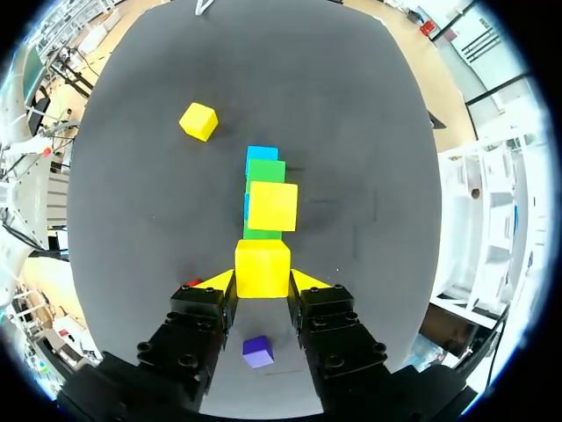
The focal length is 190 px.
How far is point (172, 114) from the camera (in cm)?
19.8
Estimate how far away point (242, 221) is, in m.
0.200
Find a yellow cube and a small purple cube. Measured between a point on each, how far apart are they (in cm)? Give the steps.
Yellow cube: pixel (272, 210), depth ≈ 11.2 cm
Small purple cube: pixel (256, 351), depth ≈ 17.0 cm
Offset across the image ≈ 17.1 cm
Depth offset = 17.0 - 11.2 = 5.8 cm
Distance = √(offset across the image² + depth offset²) = √(17.1² + 5.8²) = 18.1 cm
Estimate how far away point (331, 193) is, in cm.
20.9
